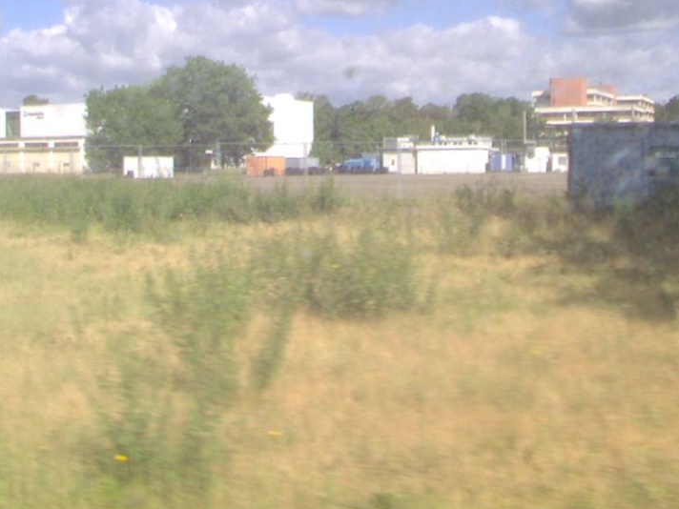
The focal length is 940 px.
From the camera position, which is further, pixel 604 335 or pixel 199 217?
pixel 199 217

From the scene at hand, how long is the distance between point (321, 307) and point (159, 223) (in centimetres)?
968

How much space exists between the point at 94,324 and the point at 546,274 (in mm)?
5234

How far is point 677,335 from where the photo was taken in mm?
7426

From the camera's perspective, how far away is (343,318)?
8403mm

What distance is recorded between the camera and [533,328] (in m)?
7.54

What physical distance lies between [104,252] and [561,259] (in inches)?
284

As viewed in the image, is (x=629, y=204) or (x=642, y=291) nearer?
(x=642, y=291)

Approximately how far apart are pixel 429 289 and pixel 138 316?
10.1 feet

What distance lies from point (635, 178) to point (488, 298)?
7.89m

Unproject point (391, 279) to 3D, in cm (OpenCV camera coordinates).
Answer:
(43, 20, 823)

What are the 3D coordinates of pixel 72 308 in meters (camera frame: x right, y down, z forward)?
(-2.58, 0.50, 8.96)

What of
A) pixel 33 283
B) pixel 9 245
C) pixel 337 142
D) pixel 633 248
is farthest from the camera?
pixel 337 142

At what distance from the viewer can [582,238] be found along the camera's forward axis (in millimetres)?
14288

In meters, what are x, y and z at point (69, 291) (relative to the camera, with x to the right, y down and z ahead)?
(-3.01, 0.39, 10.31)

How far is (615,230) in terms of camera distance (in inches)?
578

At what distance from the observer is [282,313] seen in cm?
708

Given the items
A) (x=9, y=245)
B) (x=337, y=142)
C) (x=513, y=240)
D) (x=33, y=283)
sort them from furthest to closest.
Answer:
1. (x=337, y=142)
2. (x=9, y=245)
3. (x=513, y=240)
4. (x=33, y=283)

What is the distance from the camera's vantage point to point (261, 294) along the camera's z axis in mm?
7565

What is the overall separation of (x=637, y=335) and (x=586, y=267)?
4040 mm

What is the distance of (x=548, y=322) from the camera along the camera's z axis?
8.29 m

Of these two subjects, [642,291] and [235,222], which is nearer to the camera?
[642,291]

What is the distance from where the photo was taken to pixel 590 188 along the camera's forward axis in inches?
648
